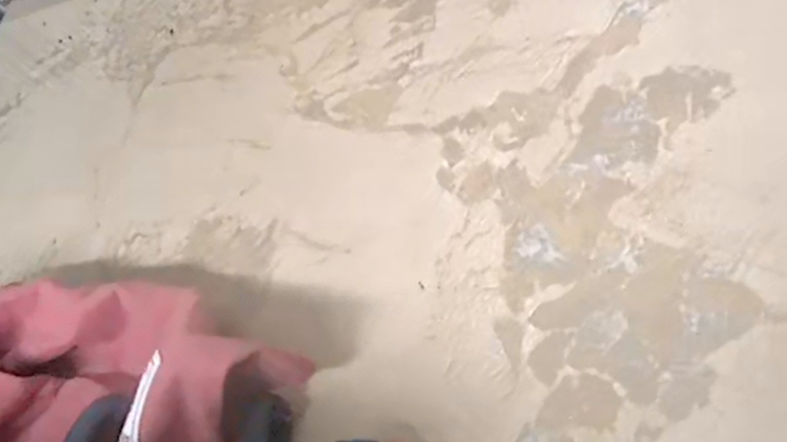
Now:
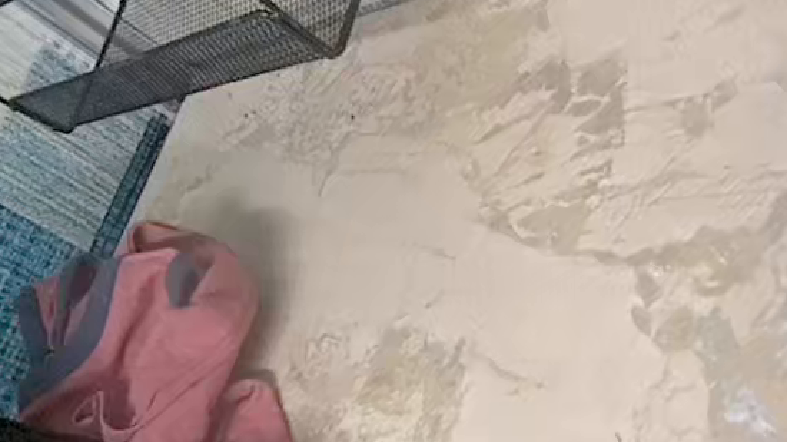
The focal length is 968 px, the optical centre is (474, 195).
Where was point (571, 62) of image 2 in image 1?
out of view
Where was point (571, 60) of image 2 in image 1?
out of view
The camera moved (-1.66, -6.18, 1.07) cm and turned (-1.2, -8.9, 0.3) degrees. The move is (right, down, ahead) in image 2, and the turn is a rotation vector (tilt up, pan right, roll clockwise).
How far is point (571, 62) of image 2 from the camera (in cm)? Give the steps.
Same point in image 1: out of view, so can't triangulate
Depth by eye: about 49.9 cm
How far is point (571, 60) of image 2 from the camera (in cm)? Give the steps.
Same point in image 1: out of view, so can't triangulate
Depth by eye: about 49.9 cm
